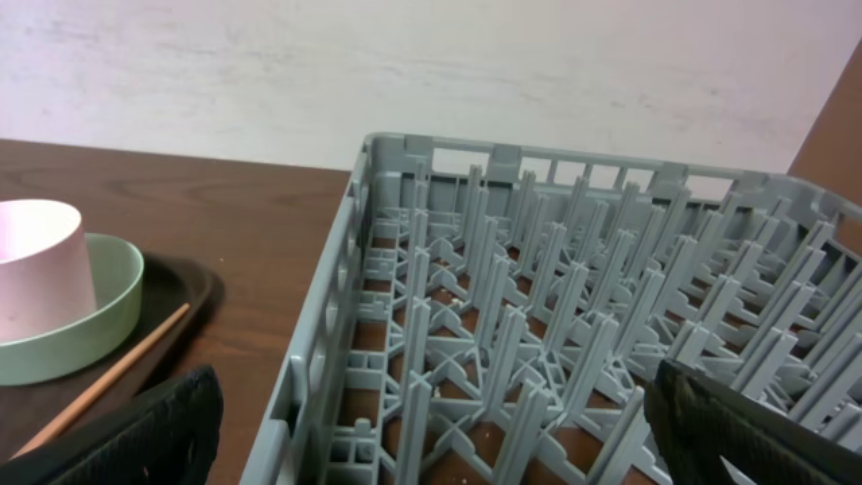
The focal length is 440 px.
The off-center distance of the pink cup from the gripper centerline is 9 inches left.
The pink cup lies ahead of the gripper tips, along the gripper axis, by 6 inches.
